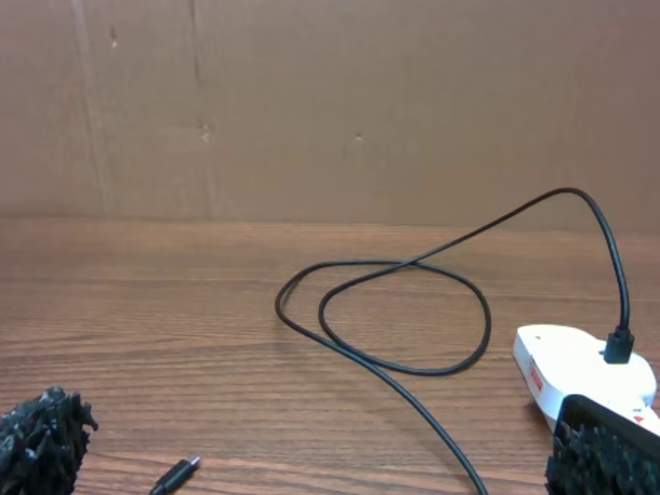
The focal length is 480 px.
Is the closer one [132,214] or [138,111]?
[138,111]

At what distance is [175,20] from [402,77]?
0.890 feet

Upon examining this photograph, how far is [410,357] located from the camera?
39.8cm

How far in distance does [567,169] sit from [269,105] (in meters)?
0.378

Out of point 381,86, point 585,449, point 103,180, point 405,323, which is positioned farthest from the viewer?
point 103,180

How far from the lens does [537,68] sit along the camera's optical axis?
0.552 metres

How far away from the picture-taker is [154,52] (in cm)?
56.3

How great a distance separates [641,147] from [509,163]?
0.157 m

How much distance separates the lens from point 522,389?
0.366 m

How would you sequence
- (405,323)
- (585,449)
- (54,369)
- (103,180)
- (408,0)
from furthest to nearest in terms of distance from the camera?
(103,180) > (408,0) > (405,323) > (54,369) > (585,449)

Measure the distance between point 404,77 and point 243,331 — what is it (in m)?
0.347

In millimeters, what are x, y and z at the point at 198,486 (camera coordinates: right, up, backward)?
(-79, -144, -288)

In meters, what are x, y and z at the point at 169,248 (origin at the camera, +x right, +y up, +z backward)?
(-0.190, -0.001, -0.570)

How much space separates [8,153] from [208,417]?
507 millimetres

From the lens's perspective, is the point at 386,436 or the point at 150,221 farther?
the point at 150,221

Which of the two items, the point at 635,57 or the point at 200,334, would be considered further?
the point at 635,57

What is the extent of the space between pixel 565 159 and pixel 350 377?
410mm

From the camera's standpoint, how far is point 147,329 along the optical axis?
1.400ft

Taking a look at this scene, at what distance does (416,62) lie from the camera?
55.6 centimetres

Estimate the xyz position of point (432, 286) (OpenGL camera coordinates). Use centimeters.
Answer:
(10.5, -4.0, -49.8)

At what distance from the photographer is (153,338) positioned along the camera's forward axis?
16.37 inches

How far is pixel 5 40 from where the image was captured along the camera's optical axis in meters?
0.564

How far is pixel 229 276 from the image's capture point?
51.3 cm
